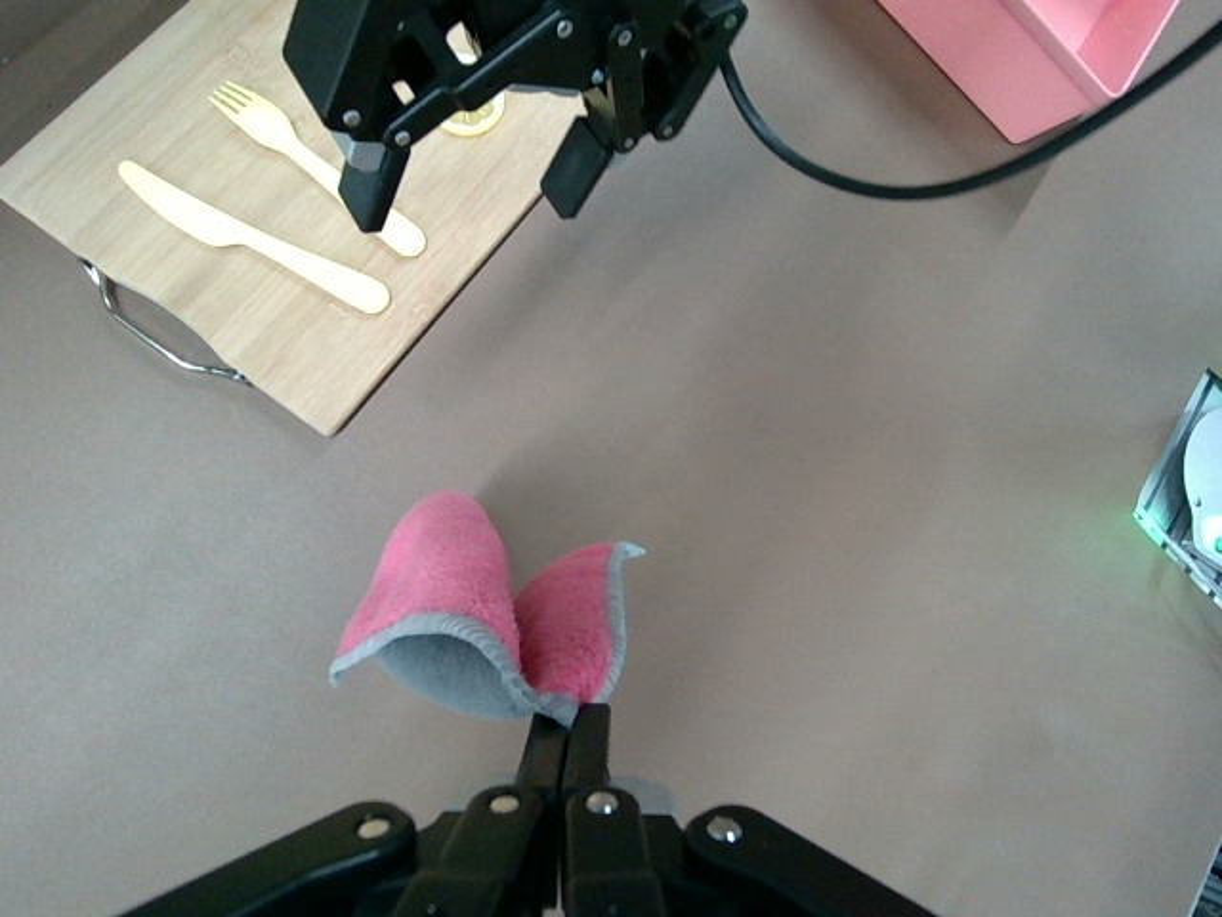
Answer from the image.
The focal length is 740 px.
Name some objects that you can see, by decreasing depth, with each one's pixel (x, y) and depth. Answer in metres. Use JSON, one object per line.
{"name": "pink plastic container", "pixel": [1033, 67], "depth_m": 0.645}
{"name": "wooden fork", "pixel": [258, 117], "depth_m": 0.488}
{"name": "wooden cutting board", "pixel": [319, 360], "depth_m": 0.485}

